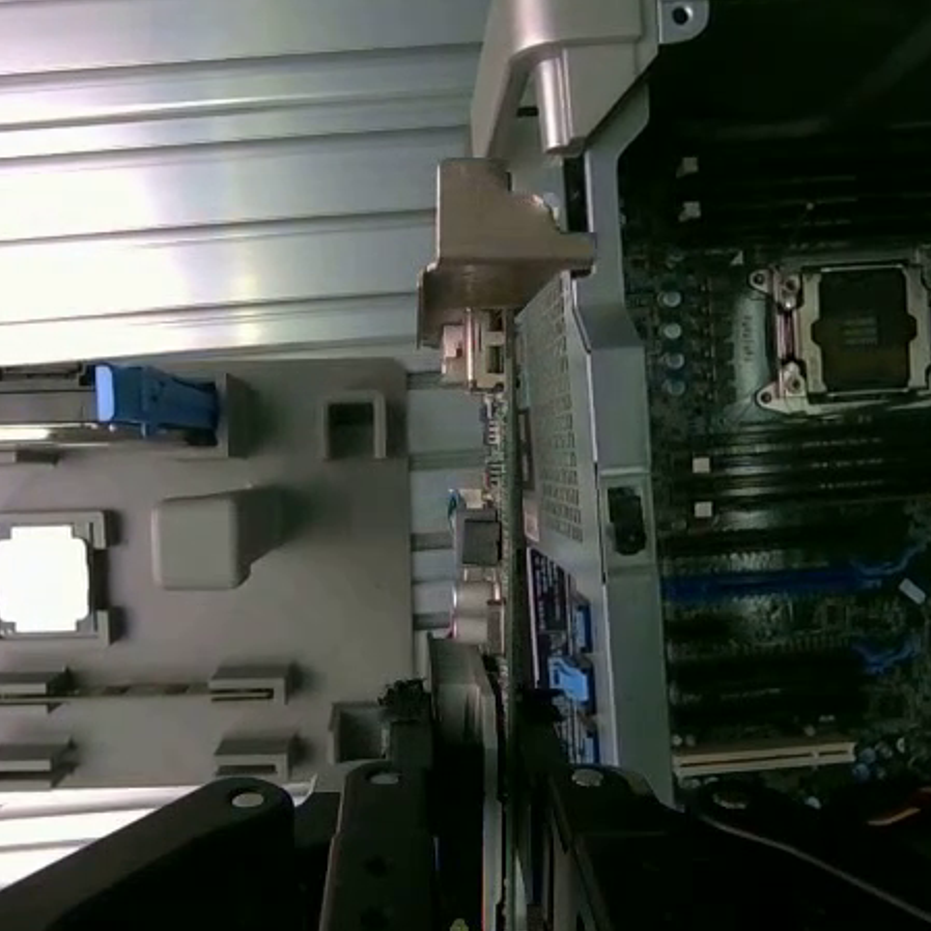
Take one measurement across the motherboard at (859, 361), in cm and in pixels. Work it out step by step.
True span ≈ 30.4 cm
Edges: (854, 134), (871, 781)
Span in pixels = √((871 - 854)² + (781 - 134)²) = 647 px
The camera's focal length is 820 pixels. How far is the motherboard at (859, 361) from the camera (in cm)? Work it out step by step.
Depth = focal length · true span / span in pixels = 820 · 30.4 / 647 = 38.5 cm
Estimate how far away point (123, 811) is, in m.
0.405
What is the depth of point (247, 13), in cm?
39.1
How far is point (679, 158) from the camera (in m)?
0.366
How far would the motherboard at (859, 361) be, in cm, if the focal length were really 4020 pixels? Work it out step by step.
Depth = focal length · true span / span in pixels = 4020 · 30.4 / 647 = 188.9 cm
